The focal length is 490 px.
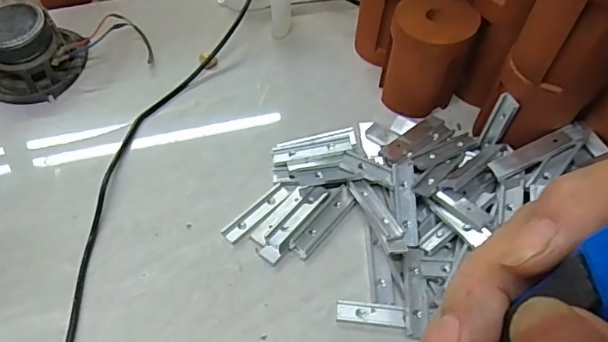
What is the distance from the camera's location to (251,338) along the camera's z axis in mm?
396

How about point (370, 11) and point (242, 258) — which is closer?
point (242, 258)

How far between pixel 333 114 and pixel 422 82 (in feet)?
0.318

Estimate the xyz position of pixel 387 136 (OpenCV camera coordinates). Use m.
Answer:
(0.084, -0.035, 0.523)

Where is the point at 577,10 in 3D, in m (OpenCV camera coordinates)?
(0.196, -0.115, 0.390)

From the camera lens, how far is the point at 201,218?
46.6cm

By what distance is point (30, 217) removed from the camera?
0.454 metres

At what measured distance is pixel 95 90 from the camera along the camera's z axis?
570 millimetres

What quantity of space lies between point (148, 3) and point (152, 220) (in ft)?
1.157

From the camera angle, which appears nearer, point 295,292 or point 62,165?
point 295,292

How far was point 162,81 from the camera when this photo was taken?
58.3 centimetres

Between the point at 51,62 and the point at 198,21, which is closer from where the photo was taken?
the point at 51,62

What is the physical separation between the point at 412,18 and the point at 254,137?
19.3 centimetres

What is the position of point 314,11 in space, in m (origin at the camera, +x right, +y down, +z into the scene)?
(0.011, -0.208, 0.665)

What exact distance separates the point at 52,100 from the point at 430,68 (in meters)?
0.422

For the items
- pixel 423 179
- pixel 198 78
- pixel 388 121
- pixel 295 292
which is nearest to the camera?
pixel 295 292

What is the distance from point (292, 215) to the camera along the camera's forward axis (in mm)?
461

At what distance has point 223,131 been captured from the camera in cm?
53.7

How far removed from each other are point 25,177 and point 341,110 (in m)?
0.346

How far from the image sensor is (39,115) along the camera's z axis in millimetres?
538

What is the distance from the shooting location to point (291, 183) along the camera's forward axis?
0.489 meters

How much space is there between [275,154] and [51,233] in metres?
0.235

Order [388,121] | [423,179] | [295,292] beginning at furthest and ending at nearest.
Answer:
[388,121], [423,179], [295,292]
